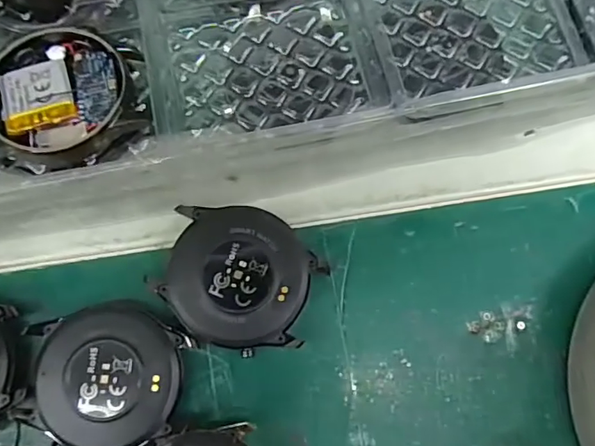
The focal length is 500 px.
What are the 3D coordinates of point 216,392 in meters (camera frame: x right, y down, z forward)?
(-0.026, 0.055, 0.159)

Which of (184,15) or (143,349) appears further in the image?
(184,15)

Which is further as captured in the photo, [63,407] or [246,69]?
[246,69]

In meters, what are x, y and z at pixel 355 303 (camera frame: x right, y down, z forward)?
(0.020, 0.027, 0.169)

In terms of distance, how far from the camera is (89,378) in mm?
146

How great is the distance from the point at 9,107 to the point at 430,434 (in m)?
0.168

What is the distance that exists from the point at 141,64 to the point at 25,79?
36 millimetres

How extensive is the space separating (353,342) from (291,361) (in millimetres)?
22

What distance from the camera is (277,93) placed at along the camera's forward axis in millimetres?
167

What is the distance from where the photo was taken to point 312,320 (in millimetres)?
165

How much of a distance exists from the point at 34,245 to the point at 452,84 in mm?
150

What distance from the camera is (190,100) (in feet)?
0.537

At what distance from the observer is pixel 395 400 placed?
16.4 centimetres

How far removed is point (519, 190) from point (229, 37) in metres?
0.116

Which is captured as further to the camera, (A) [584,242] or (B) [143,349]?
(A) [584,242]

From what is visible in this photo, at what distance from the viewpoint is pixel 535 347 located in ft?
0.553

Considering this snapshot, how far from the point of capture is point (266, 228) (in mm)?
161

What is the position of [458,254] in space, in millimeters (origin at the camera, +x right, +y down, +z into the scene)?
(56, 11, 174)

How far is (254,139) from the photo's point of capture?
162 millimetres

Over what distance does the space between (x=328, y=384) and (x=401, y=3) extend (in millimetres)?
134

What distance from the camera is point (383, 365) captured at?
6.53 inches
